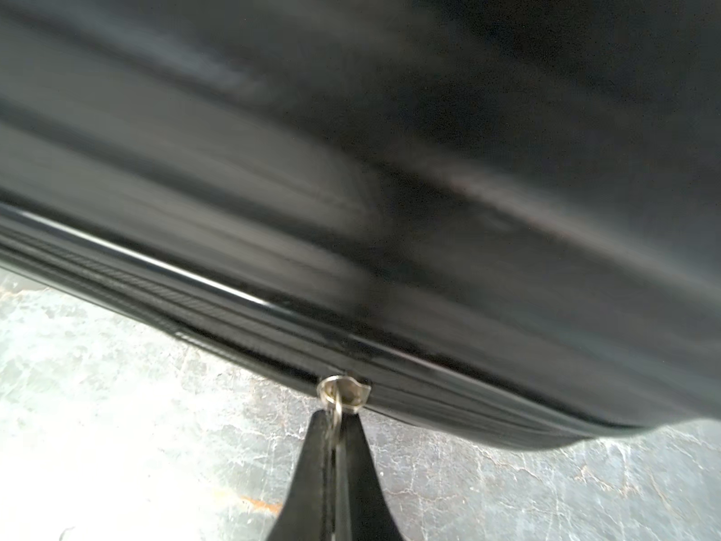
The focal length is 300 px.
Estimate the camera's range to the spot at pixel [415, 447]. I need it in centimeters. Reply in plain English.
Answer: The estimated depth of the spot at pixel [415, 447] from the camera is 19.3 cm.
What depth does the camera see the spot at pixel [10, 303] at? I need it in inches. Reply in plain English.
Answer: The camera is separated from the spot at pixel [10, 303] by 6.1 in.
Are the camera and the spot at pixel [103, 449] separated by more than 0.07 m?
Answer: Yes
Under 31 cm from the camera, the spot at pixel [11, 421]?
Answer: Yes
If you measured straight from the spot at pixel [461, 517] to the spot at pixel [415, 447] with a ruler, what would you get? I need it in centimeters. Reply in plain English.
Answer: A string stretched from the spot at pixel [461, 517] to the spot at pixel [415, 447] would measure 4.2 cm.
